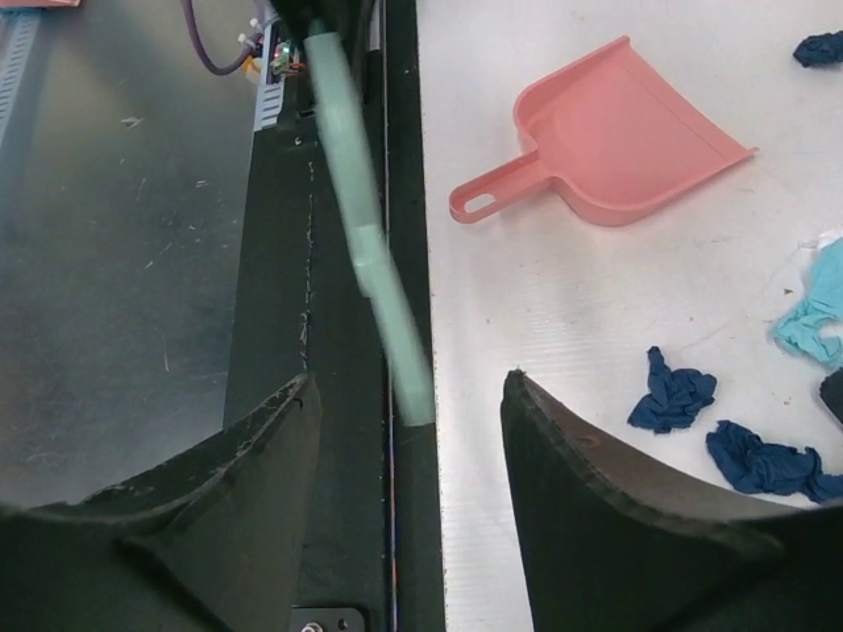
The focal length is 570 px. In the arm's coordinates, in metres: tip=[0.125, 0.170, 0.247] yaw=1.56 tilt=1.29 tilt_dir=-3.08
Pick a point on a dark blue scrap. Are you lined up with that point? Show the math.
Dark blue scrap: at (826, 49)
Spot straight below the gripper: (514, 488)
Gap right in the image: about 0.240 m
Gap up in the image: about 0.286 m
Image right, in the arm's axes = (cos(yaw), sin(yaw)) = (cos(1.56), sin(1.56)) = (0.011, 1.000)
Image up, in the arm's axes = (-sin(yaw), cos(yaw)) = (-1.000, 0.011)
Move = gap right * image right + gap up * image up = 0.240 * (0.011, 1.000) + 0.286 * (-1.000, 0.011) = (-0.283, 0.243) m
Target = tip + move = (0.125, 0.170) + (-0.283, 0.243) = (-0.158, 0.413) m
Length of the move = sqrt((-0.283)^2 + 0.243^2) = 0.373 m
Lined up (within 0.02 m)? 0.373 >= 0.02, so no
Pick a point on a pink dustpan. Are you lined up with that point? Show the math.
Pink dustpan: at (621, 145)
Spot straight below the gripper: (514, 488)
Gap right in the image: about 0.098 m
Gap up in the image: about 0.246 m
Image right, in the arm's axes = (cos(yaw), sin(yaw)) = (cos(1.56), sin(1.56)) = (0.011, 1.000)
Image up, in the arm's axes = (-sin(yaw), cos(yaw)) = (-1.000, 0.011)
Move = gap right * image right + gap up * image up = 0.098 * (0.011, 1.000) + 0.246 * (-1.000, 0.011) = (-0.245, 0.101) m
Target = tip + move = (0.125, 0.170) + (-0.245, 0.101) = (-0.120, 0.271) m
Length of the move = sqrt((-0.245)^2 + 0.101^2) = 0.265 m
Lined up (within 0.02 m)? 0.265 >= 0.02, so no
